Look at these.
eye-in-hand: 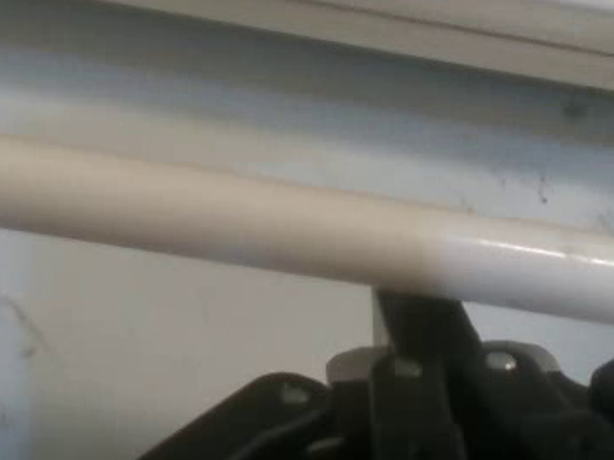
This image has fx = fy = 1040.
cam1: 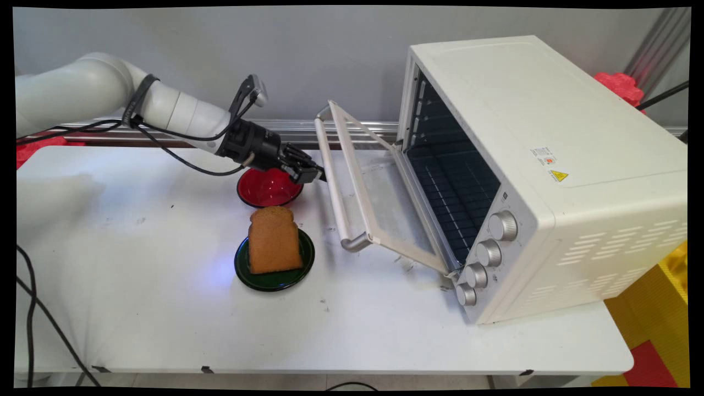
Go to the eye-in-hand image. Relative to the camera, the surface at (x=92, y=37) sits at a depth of 435 millimeters.
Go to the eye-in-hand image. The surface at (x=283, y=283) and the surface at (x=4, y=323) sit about 102 millimeters from each other.
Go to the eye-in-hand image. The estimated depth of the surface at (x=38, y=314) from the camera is 360 millimeters.
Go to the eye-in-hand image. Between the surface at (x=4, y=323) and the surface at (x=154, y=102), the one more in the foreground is the surface at (x=4, y=323).
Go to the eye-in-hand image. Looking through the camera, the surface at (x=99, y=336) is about 361 millimeters away.
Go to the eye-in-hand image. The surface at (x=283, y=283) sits 391 millimeters from the camera.
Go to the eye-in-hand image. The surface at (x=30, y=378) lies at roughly 346 millimeters from the camera.
